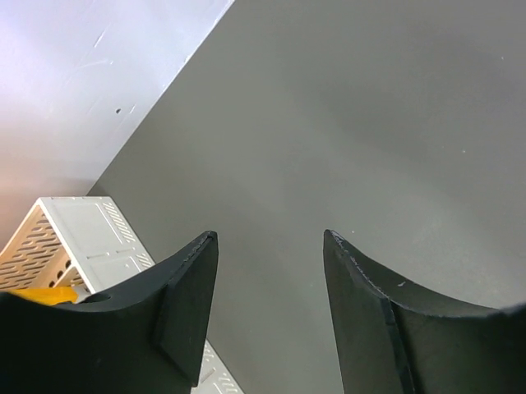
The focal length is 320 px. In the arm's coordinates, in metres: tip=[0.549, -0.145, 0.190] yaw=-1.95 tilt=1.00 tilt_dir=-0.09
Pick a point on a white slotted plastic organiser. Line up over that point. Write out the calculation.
White slotted plastic organiser: pixel (74, 241)
Going straight down, the gripper lands at: (341, 228)
Offset right in the image ≈ -0.245 m
Offset up in the image ≈ -0.014 m
Image right, in the arm's axes = (cos(yaw), sin(yaw)) = (cos(-1.95), sin(-1.95)) = (-0.370, -0.929)
Image up, in the arm's axes = (-sin(yaw), cos(yaw)) = (0.929, -0.370)
Move = offset right × image right + offset up × image up = -0.245 × (-0.370, -0.929) + (-0.014) × (0.929, -0.370) = (0.078, 0.233) m
New position = tip + move = (0.549, -0.145) + (0.078, 0.233) = (0.627, 0.088) m
Length of the move = √(0.078² + 0.233²) = 0.246 m
Lined up before moving (within 0.02 m)? 0.246 ≥ 0.02, so no
